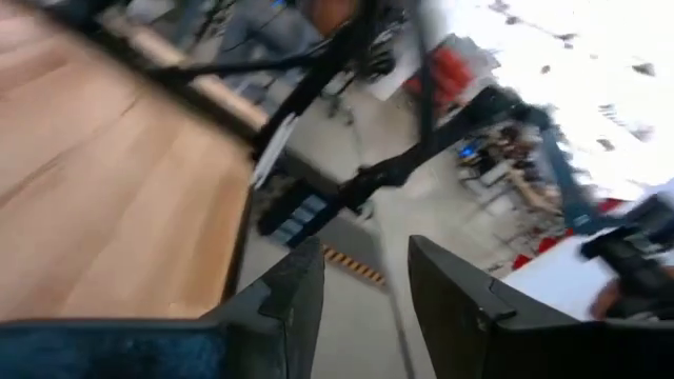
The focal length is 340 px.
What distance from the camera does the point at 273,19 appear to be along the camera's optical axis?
213.4cm

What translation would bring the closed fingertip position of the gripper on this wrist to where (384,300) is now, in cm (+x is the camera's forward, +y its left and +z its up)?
(211.1, -28.7, -68.5)

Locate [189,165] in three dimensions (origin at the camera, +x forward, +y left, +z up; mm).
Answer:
(535, 236, 42)

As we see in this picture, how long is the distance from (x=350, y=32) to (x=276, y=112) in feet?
0.669

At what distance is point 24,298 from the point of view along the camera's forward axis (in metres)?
0.286

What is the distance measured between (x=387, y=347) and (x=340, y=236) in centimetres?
78.2

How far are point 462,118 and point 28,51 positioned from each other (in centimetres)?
69.8

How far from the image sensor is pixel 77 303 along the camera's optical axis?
0.310m

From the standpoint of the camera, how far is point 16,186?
33.9 cm

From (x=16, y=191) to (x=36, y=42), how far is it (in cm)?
28.1

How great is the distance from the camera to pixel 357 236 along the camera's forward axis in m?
2.541

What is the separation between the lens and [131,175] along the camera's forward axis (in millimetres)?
446

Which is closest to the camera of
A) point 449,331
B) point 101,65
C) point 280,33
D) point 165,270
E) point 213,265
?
point 449,331

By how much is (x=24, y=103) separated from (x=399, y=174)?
0.614 m

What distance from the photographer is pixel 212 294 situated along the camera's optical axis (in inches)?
16.27

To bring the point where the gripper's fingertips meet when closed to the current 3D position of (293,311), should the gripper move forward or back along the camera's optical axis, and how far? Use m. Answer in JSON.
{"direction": "back", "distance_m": 0.046}

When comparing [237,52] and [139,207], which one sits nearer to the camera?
[139,207]

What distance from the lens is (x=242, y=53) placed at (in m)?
2.251

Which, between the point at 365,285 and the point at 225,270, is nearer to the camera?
the point at 225,270

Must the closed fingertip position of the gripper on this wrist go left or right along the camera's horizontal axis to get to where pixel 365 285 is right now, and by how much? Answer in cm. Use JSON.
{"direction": "right", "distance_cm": 16.0}

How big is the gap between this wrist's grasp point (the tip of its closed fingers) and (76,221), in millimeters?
380

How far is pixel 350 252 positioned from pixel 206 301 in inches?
76.86

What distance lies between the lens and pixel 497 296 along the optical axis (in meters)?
0.067

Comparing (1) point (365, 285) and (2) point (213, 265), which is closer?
(2) point (213, 265)

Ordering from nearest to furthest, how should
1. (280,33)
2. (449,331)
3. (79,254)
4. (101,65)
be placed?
(449,331) → (79,254) → (101,65) → (280,33)

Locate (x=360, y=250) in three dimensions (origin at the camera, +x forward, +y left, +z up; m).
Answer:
(2.446, -0.153, -0.412)

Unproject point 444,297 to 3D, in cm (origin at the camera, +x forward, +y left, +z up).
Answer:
(7.8, -2.4, -2.4)
